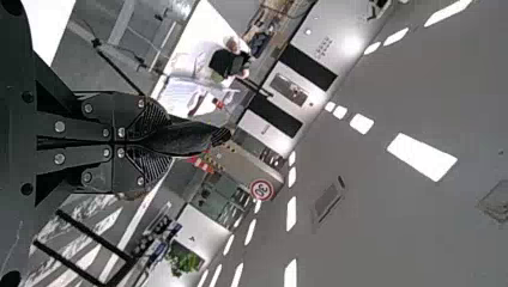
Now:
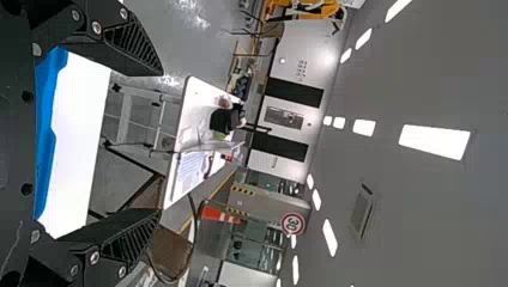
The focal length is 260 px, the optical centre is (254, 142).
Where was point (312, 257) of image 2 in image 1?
[269, 225]
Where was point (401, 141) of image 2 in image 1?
[390, 148]
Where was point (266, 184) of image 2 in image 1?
[250, 147]
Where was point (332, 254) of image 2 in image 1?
[288, 228]
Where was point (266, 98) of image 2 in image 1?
[279, 64]
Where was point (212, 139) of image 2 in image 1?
[208, 78]
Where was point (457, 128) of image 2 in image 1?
[446, 151]
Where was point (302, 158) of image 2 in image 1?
[293, 134]
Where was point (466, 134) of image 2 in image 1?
[453, 160]
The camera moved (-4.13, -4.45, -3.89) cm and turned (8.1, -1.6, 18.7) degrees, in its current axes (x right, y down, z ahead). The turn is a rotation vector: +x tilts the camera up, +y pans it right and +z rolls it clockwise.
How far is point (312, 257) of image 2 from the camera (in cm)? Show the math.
Match in image 1: (269, 225)
Lens distortion: small
With the camera's turn undone = (269, 225) rotated by (-8.1, 1.6, -18.7) degrees = (311, 256)
Parallax in x = 311 - 312 = -1 px, too small to triangulate
Depth ≈ 627.7 cm
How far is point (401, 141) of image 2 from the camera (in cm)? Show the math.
Match in image 1: (390, 148)
Lens distortion: small
With the camera's turn undone = (390, 148) rotated by (-8.1, 1.6, -18.7) degrees = (400, 139)
Parallax in y = 139 - 141 = -2 px, too small to triangulate
Depth ≈ 338.4 cm
